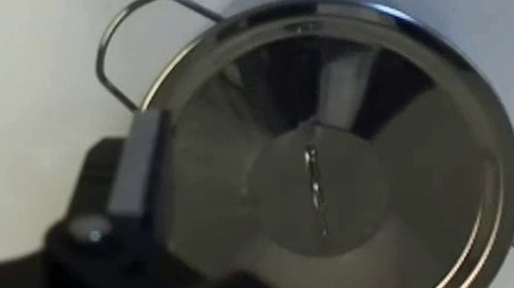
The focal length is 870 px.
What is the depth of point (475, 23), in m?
0.27
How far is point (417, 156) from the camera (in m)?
0.21
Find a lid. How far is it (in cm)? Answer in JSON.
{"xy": [345, 145], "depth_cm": 21.6}
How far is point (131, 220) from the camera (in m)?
0.12
